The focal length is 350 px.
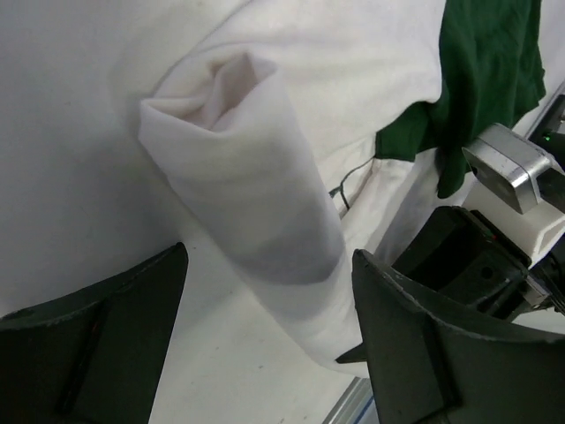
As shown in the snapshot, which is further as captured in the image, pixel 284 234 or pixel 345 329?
pixel 345 329

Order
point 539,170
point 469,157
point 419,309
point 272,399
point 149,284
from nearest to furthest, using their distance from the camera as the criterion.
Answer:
1. point 419,309
2. point 149,284
3. point 539,170
4. point 469,157
5. point 272,399

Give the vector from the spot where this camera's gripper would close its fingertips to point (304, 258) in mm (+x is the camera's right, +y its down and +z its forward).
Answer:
(16, 2, 7)

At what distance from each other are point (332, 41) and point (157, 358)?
143mm

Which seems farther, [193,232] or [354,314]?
[354,314]

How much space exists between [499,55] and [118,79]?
306mm

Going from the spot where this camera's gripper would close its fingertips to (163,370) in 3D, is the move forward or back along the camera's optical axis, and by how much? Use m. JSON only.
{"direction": "forward", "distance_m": 0.022}

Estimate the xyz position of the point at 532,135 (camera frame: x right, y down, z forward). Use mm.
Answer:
(368, -115, 500)

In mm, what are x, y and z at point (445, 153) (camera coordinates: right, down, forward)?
(144, -54, 301)

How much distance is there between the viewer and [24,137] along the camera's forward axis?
9.9 centimetres

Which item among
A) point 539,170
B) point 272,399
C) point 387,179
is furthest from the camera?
point 272,399

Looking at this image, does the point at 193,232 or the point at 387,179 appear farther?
the point at 387,179

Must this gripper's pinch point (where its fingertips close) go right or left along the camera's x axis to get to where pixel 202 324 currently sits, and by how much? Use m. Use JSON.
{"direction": "left", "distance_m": 0.035}

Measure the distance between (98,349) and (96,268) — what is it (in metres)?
0.06

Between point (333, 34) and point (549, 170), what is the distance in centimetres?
13.0

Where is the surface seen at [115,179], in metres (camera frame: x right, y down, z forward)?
(-0.059, -0.012, 0.122)

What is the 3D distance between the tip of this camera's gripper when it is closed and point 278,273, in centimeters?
1.7

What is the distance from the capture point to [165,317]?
12.4 cm

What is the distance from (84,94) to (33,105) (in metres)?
0.01

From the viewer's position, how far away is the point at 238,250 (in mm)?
155

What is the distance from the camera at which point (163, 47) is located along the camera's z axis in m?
0.12

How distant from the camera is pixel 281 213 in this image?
13.9 cm

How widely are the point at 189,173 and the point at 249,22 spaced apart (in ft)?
0.21

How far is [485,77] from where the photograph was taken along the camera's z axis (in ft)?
0.91

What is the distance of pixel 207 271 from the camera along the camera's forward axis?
0.550 ft

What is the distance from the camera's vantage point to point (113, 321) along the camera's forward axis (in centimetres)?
8.6

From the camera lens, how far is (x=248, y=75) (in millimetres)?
127
